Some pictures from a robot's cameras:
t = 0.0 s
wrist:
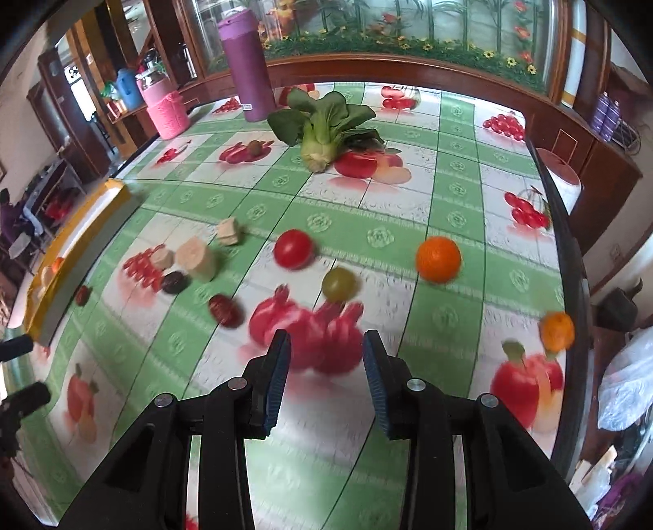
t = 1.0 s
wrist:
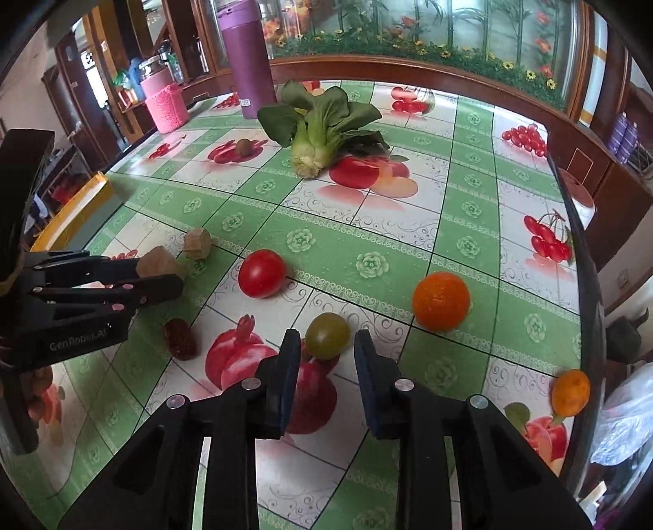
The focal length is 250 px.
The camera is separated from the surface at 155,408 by 13 cm.
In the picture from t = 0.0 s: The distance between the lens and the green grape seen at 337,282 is 17 cm.
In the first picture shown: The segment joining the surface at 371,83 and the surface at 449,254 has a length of 37 cm.
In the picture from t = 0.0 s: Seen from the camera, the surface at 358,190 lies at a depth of 25 cm.
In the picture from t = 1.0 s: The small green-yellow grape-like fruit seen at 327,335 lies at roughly 13 cm from the camera.
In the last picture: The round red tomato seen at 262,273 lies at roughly 15 cm from the camera.
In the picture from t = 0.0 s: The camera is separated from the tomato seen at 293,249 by 19 cm.
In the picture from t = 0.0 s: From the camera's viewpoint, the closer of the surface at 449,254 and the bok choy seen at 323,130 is the surface at 449,254.
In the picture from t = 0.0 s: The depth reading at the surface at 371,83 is 34 cm.
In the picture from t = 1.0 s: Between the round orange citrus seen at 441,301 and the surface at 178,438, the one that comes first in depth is the surface at 178,438.
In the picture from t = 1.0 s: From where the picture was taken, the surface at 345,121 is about 22 cm away.
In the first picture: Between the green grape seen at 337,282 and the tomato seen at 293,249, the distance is 4 cm.
